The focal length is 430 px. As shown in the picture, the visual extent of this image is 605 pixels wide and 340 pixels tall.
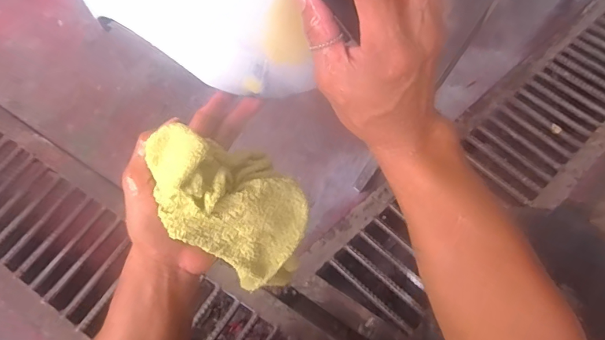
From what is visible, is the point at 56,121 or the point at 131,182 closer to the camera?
the point at 131,182

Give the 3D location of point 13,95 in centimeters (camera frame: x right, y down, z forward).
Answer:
(-78.1, -20.3, 116.2)

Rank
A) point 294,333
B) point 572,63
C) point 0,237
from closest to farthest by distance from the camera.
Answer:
point 294,333 < point 0,237 < point 572,63

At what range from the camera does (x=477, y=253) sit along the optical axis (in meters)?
0.295

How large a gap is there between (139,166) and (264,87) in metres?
0.122

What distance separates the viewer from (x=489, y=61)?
1213 mm

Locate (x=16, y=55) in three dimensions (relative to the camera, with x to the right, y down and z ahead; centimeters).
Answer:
(-81.3, -32.5, 122.1)

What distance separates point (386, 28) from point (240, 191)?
5.80 inches

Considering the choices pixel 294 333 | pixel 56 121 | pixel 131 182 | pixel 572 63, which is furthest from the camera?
pixel 572 63

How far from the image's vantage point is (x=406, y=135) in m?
0.294

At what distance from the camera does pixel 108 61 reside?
1207 millimetres

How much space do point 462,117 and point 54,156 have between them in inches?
40.99

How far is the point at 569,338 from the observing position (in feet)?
0.925

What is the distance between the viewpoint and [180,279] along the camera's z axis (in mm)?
354

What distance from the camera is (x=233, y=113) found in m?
0.382

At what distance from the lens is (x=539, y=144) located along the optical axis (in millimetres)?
1115

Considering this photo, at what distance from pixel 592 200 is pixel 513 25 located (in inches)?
22.29

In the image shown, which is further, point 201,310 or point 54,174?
point 54,174

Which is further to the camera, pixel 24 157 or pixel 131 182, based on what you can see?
pixel 24 157

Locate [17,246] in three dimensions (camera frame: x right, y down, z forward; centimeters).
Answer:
(-66.6, 17.9, 100.3)

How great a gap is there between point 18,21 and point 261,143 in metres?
0.834

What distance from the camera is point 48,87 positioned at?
117.6cm

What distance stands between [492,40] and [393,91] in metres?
1.137
